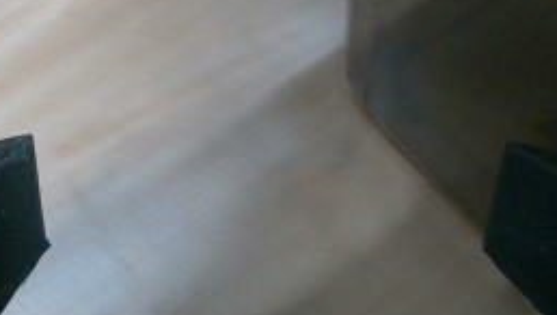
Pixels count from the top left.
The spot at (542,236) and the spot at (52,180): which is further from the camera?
The spot at (52,180)

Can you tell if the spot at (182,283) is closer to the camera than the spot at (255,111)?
Yes

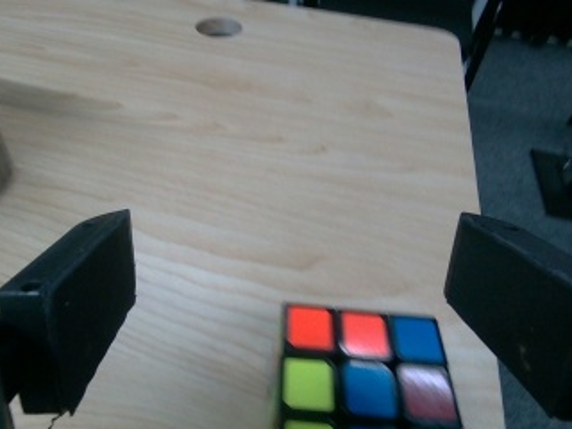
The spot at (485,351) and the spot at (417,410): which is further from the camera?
The spot at (485,351)

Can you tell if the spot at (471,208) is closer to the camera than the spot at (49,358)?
No

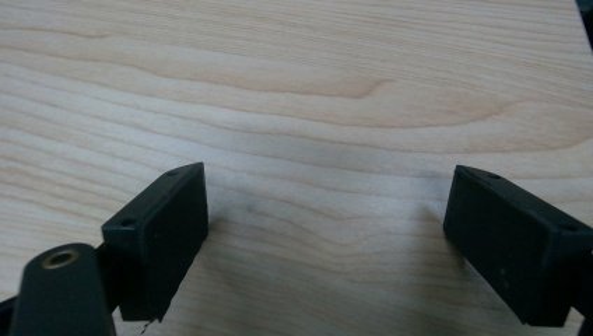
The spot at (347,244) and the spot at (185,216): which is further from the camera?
The spot at (347,244)

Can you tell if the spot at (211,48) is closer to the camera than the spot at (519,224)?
No

